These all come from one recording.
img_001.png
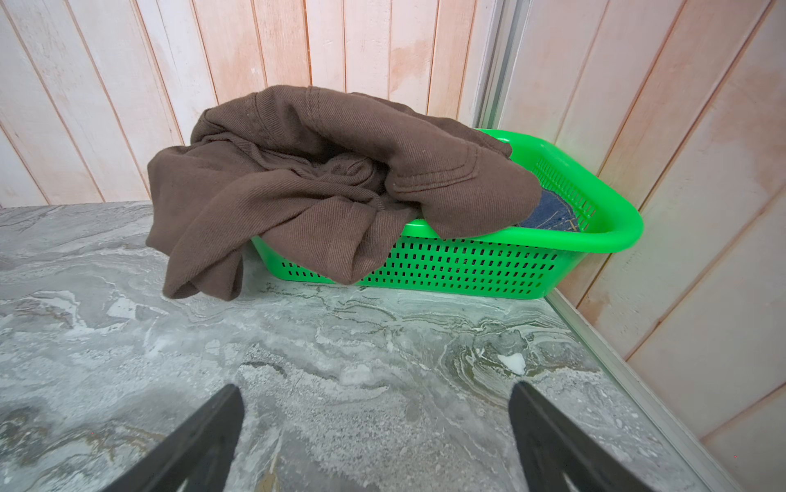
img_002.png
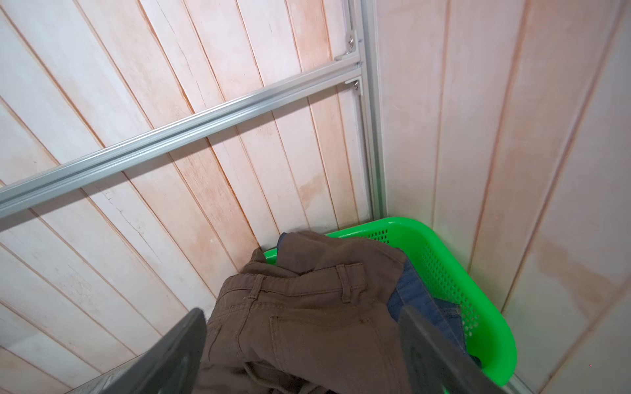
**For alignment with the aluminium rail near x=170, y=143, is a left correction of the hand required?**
Yes.

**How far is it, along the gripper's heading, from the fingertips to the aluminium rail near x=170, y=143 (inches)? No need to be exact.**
10 inches.

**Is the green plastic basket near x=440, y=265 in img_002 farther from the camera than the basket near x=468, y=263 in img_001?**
Yes.

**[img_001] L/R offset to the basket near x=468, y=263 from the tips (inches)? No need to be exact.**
Right: 3 inches.

